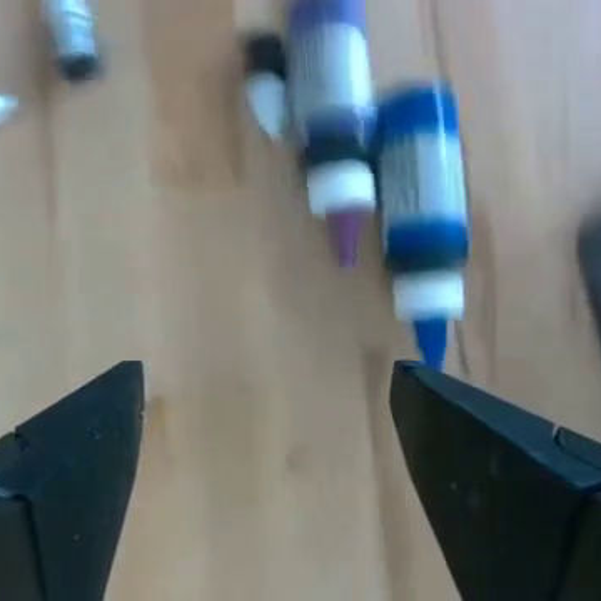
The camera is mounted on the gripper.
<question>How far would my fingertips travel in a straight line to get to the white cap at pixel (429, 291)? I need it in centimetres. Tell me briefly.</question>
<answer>The white cap at pixel (429, 291) is located 14 cm from the end effector's fingertips.</answer>
